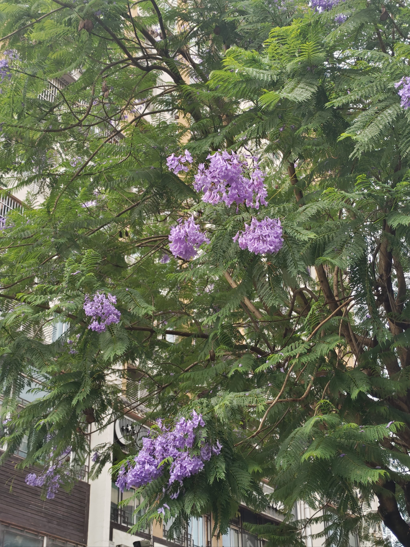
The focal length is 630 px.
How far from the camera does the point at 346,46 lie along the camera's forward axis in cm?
512

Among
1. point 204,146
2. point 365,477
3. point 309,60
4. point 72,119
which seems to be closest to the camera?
point 365,477

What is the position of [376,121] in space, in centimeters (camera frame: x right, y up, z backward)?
(113, 100, -416)

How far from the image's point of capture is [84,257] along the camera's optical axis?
5.34 metres

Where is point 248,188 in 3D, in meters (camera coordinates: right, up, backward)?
(0.30, 0.58, -4.32)

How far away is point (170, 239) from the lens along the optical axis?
4680 mm

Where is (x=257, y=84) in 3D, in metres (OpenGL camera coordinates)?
(0.39, 1.39, -4.64)

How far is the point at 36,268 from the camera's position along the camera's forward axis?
572 cm

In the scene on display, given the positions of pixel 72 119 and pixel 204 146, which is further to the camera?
pixel 72 119

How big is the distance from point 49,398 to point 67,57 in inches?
123

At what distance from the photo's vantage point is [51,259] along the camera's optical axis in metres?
5.85

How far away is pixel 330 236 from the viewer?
14.6 ft

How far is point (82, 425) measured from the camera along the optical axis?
664 centimetres

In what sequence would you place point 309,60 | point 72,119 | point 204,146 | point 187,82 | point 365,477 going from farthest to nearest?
point 187,82 > point 72,119 > point 204,146 > point 309,60 > point 365,477

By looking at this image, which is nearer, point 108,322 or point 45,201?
point 108,322

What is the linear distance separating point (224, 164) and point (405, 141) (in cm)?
121

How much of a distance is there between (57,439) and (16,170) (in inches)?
110

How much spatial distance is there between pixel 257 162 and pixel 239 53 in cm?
83

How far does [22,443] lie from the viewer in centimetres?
1030

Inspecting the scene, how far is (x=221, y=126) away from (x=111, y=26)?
143 centimetres

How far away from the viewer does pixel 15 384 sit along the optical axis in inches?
195

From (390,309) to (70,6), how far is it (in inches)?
148

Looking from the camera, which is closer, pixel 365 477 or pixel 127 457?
pixel 365 477
